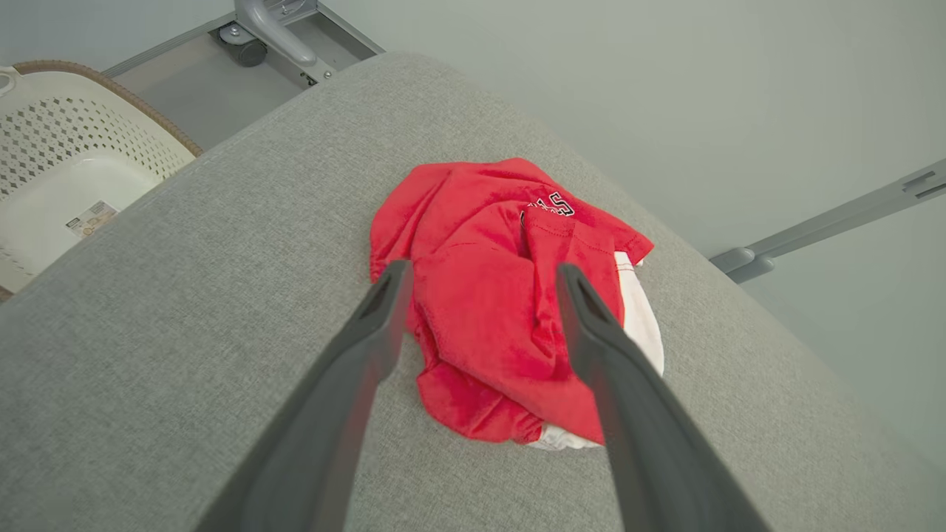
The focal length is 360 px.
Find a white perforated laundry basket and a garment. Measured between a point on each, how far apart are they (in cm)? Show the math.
White perforated laundry basket: at (67, 170), depth: about 46.5 cm
Garment: at (502, 318), depth: about 19.7 cm
Offset in the image plane: about 58.7 cm
Depth offset = 46.5 - 19.7 = 26.8 cm
Total distance = sqrt(offset in the image plane^2 + depth offset^2) = sqrt(58.7^2 + 26.8^2) = 64.5 cm
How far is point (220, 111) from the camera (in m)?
0.586
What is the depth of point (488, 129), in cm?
31.2
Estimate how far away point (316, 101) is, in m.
0.272
